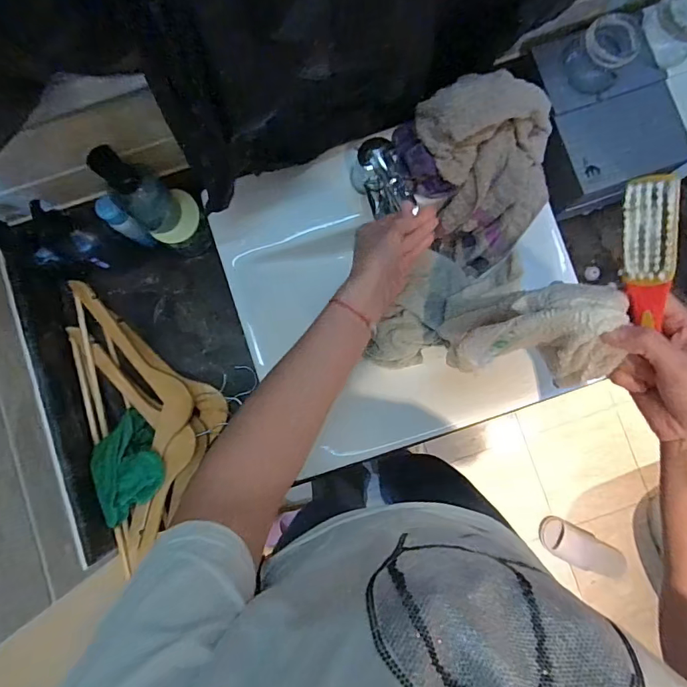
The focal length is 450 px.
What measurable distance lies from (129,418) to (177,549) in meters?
0.454

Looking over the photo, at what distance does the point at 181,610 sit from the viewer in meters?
0.252

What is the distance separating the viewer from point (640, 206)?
30.5 cm

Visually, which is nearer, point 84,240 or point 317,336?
point 317,336

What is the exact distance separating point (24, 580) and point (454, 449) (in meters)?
1.125

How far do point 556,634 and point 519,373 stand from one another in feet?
1.295

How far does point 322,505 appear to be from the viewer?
0.944 m

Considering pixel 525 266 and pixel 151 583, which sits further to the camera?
pixel 525 266

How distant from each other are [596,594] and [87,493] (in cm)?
130.3

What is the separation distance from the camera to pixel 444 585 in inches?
10.26

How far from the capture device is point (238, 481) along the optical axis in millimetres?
361

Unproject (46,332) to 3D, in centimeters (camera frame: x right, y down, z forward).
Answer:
(-43.5, -1.6, 66.5)

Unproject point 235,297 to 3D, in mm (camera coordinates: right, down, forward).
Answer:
(-147, -63, 617)

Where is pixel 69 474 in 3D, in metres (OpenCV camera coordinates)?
(-0.378, 0.181, 0.627)

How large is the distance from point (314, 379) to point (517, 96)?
40.1 cm

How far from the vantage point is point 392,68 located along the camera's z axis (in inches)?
19.58

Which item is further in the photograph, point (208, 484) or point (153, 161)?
point (153, 161)

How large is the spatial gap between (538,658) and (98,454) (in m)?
0.622

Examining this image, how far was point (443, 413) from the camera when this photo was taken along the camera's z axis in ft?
2.002

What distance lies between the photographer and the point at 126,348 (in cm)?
67.0

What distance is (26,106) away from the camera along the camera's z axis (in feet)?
1.219

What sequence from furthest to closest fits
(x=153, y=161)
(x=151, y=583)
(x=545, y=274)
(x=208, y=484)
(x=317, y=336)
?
(x=545, y=274) > (x=153, y=161) > (x=317, y=336) > (x=208, y=484) > (x=151, y=583)

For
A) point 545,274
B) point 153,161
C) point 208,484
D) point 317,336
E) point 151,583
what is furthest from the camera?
point 545,274
